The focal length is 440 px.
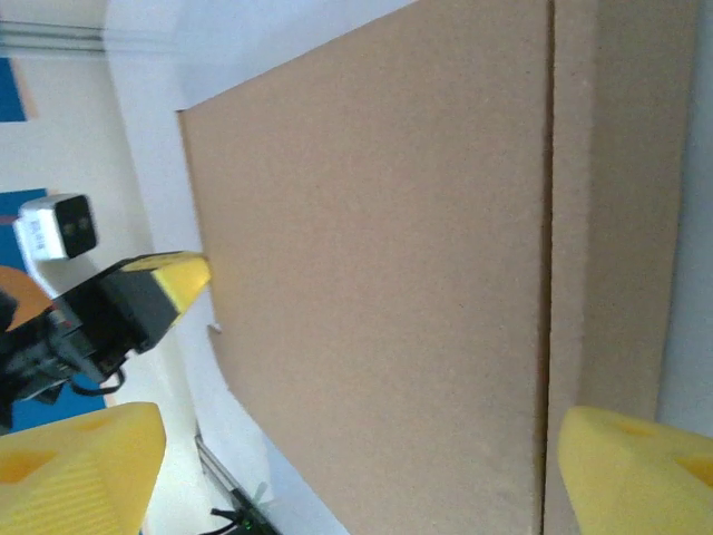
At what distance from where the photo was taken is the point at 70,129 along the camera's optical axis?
72.2 centimetres

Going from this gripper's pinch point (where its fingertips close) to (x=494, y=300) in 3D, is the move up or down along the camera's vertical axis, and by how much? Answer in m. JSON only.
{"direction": "up", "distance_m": 0.025}

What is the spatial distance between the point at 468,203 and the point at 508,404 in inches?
2.28

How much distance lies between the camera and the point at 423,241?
0.446 ft

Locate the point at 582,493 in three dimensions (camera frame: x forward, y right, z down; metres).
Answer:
(0.084, 0.044, 0.044)

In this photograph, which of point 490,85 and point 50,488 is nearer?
point 50,488

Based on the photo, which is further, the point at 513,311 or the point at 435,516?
the point at 435,516

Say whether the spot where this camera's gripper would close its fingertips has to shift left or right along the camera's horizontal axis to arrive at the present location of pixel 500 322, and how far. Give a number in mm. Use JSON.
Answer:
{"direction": "right", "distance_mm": 39}

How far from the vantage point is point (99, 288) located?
0.31m

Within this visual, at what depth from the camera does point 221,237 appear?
0.966 ft

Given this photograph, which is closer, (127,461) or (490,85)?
(127,461)

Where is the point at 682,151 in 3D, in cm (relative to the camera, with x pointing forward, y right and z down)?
(11.2, 8.4, -3.0)

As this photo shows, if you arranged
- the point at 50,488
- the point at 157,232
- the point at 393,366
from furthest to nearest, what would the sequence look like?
1. the point at 157,232
2. the point at 393,366
3. the point at 50,488

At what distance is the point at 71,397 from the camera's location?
27.93 inches

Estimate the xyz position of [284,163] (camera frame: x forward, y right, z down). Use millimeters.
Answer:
(196, -31, -47)

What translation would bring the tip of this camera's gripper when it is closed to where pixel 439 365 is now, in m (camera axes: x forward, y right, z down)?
(0.050, 0.027, -0.002)

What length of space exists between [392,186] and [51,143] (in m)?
0.78

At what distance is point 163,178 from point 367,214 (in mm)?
517

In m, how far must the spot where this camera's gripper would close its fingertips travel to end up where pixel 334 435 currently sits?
0.14

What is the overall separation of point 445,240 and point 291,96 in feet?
0.31

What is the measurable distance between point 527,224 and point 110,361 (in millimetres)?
306

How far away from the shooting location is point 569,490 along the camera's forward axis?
0.09m

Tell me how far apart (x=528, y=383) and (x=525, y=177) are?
0.05 meters

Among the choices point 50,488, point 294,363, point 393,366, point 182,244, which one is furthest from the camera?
point 182,244

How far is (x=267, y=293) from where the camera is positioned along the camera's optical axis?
24.9 centimetres

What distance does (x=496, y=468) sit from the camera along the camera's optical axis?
0.442 ft

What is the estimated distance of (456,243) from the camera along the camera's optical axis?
0.12 meters
